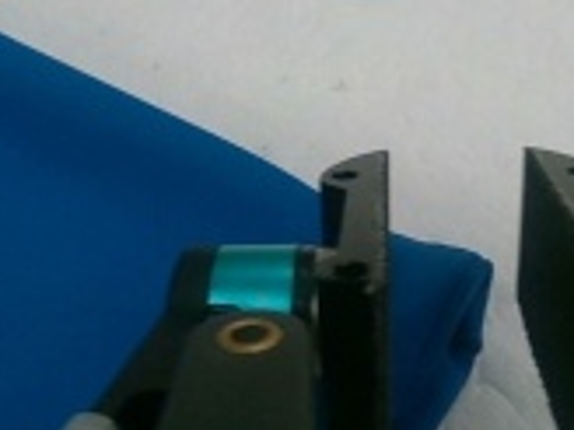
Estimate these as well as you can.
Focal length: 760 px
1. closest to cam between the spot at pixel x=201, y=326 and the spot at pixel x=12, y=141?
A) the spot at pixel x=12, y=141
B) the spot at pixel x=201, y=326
B
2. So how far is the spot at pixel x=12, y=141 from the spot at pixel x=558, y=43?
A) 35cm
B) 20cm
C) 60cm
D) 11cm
D
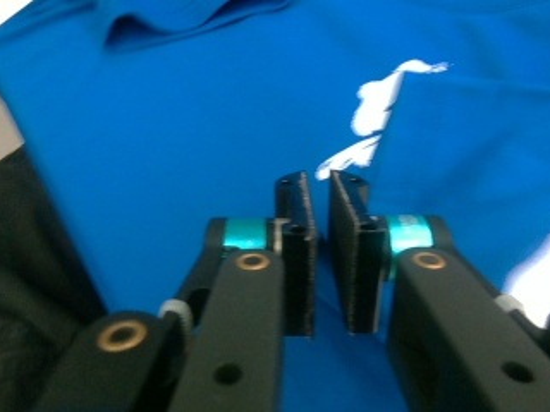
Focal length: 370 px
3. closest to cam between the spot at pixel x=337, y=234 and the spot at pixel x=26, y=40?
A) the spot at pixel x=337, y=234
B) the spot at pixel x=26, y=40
A
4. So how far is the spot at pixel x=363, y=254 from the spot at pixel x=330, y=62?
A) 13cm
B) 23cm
A
